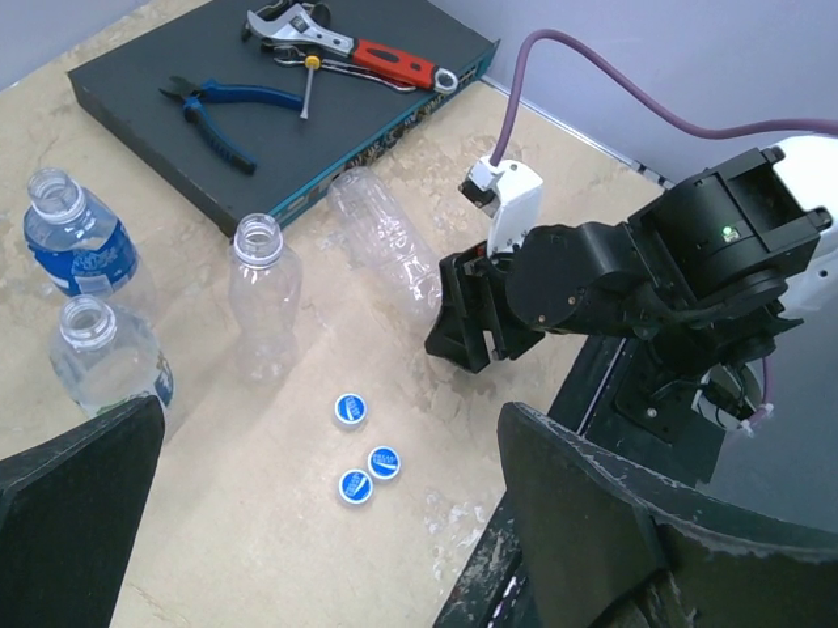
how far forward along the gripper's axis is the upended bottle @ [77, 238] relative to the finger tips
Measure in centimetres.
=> 21.3 cm.
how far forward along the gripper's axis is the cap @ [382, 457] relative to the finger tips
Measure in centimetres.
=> 16.1 cm.
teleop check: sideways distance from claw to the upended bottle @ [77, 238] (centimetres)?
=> Left by 18.2 cm.
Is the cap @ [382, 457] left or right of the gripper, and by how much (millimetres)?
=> Right by 30 mm.
